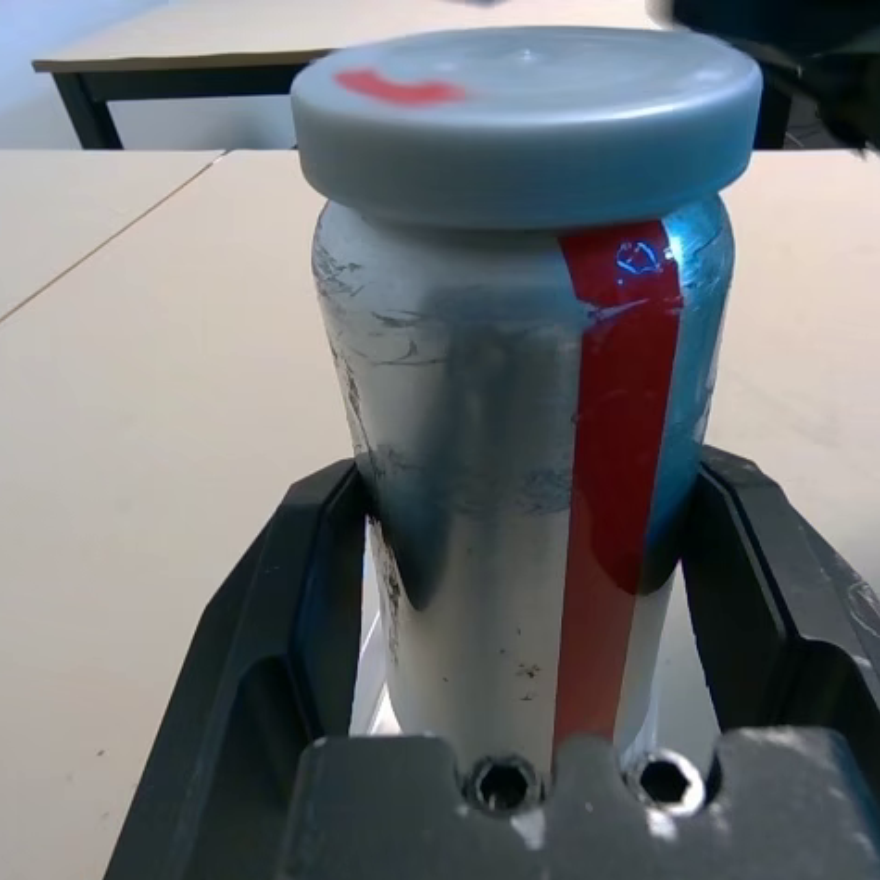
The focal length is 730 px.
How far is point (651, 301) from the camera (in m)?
0.09
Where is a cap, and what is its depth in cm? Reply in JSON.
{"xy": [484, 128], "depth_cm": 7.8}
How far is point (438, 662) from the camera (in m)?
0.13
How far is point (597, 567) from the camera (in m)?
0.11
